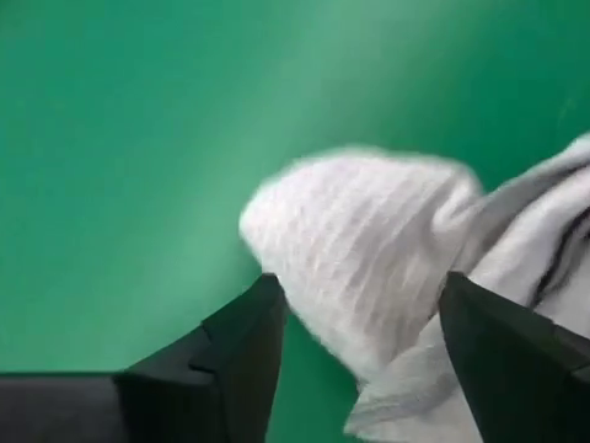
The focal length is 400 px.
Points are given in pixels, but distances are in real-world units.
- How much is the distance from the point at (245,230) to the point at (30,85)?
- 120mm
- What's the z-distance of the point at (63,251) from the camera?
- 183mm
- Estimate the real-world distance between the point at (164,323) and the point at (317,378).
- 75mm
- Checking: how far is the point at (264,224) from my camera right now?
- 169mm
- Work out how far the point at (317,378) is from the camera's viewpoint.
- 185mm
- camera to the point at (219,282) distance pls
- 188mm
